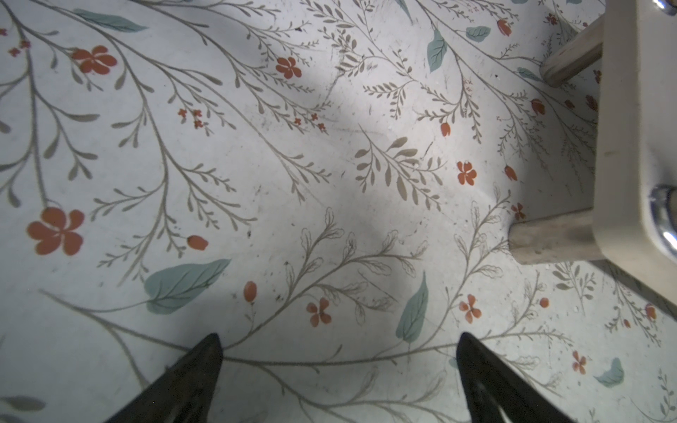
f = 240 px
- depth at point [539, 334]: 144 millimetres.
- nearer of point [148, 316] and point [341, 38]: Point [148, 316].
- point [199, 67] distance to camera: 125 millimetres.
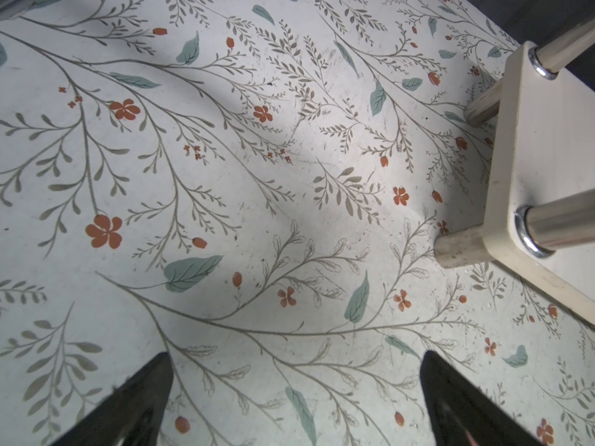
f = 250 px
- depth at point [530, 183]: 161 millimetres.
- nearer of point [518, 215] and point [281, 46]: Point [518, 215].
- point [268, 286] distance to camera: 158 millimetres.
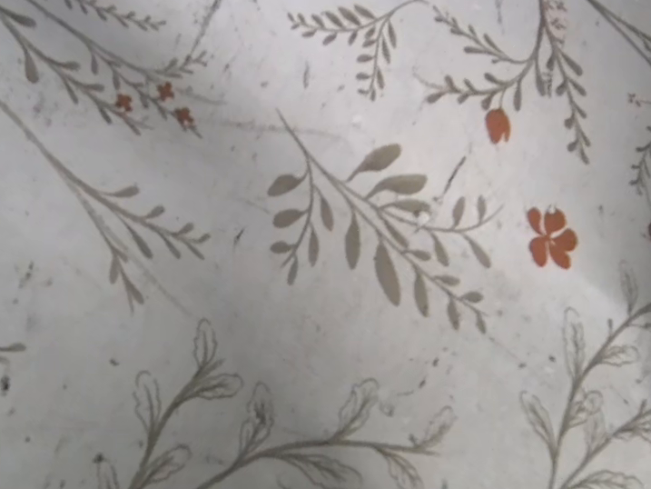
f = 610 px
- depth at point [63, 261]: 116 millimetres.
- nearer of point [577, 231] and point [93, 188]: Point [93, 188].
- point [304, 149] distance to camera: 153 millimetres.
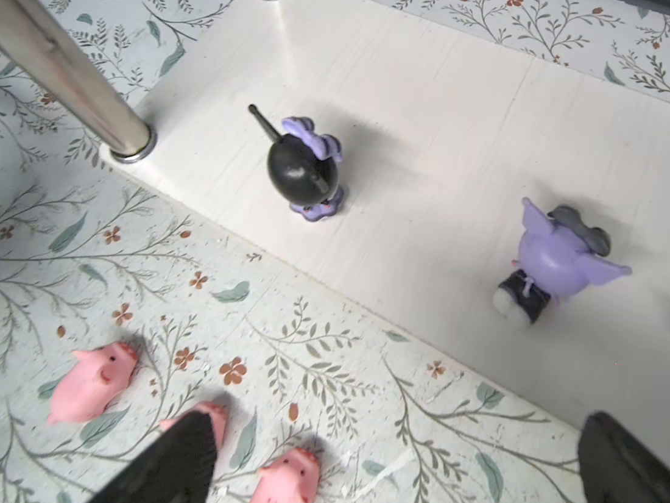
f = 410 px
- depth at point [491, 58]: 261 millimetres.
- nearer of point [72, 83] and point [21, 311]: Point [72, 83].
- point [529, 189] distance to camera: 224 millimetres.
